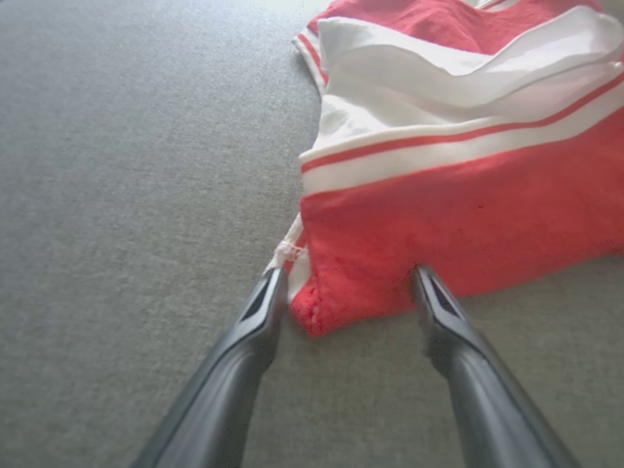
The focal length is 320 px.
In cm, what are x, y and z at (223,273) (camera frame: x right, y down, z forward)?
(-2.9, 1.3, 10.9)

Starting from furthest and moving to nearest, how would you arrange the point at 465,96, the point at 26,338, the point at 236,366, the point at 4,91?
the point at 4,91 → the point at 465,96 → the point at 26,338 → the point at 236,366

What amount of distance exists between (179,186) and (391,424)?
0.361 ft

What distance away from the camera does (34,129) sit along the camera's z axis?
14.4 centimetres

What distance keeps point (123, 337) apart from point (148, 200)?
0.163 ft

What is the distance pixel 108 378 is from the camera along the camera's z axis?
93 mm

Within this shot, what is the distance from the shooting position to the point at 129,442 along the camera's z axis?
86mm

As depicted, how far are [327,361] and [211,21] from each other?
0.205 m

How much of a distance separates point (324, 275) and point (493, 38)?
0.584ft

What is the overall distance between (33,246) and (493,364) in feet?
0.472

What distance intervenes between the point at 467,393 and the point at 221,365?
2.11 inches

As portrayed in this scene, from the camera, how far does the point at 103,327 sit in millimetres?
100

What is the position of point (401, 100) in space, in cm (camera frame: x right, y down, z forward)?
(3.7, -5.5, 13.0)

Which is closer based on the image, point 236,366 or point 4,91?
point 236,366

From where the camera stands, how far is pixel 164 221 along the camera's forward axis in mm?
118

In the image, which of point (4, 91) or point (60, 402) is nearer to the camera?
point (60, 402)

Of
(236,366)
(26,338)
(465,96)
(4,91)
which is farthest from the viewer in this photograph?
(4,91)

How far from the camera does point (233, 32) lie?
19.0 cm

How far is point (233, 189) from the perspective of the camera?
12.6 centimetres

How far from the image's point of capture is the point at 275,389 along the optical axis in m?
0.092

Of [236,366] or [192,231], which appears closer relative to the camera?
[236,366]

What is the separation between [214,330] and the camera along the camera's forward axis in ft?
0.327

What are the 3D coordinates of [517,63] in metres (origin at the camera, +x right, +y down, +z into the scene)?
(0.081, -0.068, 0.118)
